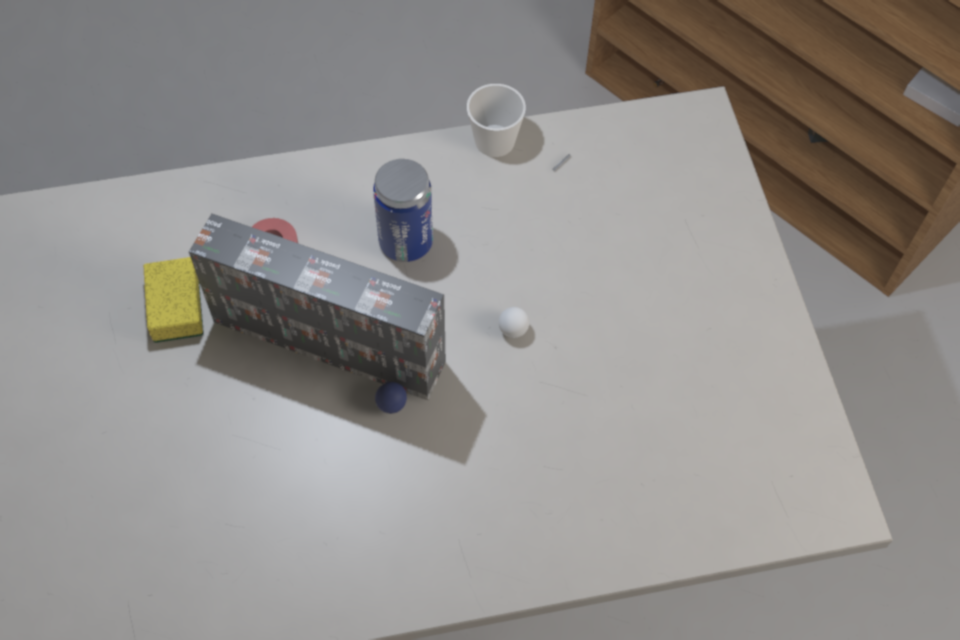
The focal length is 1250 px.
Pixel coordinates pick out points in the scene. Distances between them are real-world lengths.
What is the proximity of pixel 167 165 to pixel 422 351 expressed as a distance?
156.3cm

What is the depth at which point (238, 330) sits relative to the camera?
162.7cm

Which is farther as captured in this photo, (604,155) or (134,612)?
(604,155)

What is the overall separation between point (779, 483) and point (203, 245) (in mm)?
755

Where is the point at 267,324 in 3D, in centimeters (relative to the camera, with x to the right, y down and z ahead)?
(-26.7, 0.6, 157.5)

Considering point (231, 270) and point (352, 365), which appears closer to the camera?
point (231, 270)

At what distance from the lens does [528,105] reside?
2939 mm

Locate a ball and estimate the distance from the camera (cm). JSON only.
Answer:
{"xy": [513, 322], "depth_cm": 160.0}

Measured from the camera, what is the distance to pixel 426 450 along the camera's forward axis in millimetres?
1553

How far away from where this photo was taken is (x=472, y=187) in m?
1.745

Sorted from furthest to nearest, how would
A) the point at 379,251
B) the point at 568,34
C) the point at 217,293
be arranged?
the point at 568,34
the point at 379,251
the point at 217,293

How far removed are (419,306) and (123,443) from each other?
0.420m

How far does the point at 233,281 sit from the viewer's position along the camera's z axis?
59.29 inches

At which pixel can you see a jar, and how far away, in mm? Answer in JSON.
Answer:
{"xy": [403, 210], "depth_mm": 1575}

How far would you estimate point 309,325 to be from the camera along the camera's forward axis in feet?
5.018

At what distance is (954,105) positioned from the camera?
2301 millimetres

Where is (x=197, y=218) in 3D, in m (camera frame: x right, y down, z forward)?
(-0.387, -0.139, 1.714)

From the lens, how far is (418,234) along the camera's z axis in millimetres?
1629

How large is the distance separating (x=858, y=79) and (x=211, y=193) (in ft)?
4.219
